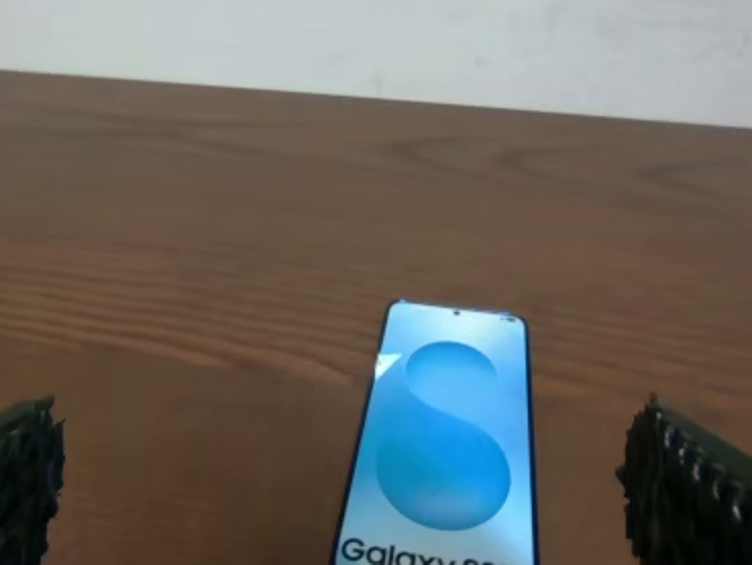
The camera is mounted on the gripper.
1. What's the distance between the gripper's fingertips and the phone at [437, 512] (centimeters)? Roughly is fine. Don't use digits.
Nineteen centimetres
